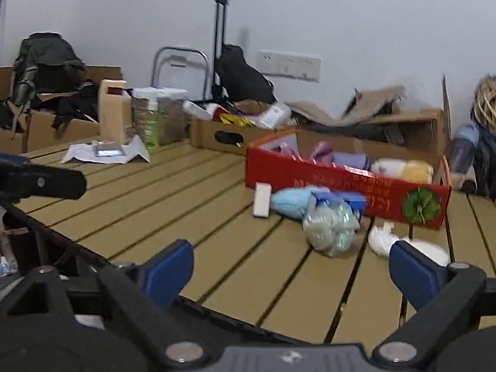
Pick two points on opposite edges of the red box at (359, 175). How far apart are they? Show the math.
Actual span ≈ 31.8 cm
Opposite edges: (247, 154), (450, 193)
Apparent span = √((450 − 247)² + (193 − 154)²) = 207 px
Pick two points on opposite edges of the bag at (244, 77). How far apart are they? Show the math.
Actual span ≈ 12.5 cm
Opposite edges: (227, 92), (255, 68)
Apparent span = √((255 − 227)² + (92 − 68)²) = 37 px
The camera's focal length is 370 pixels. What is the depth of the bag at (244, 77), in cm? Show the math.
Distance from the camera = focal length × actual span / apparent span = 370 × 12.5 / 37 = 125.0 cm
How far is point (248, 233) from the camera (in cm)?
44.3
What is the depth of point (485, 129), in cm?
102.7
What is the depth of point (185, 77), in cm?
149.0
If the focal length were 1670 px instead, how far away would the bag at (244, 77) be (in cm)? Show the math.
Distance from the camera = focal length × actual span / apparent span = 1670 × 12.5 / 37 = 564.2 cm
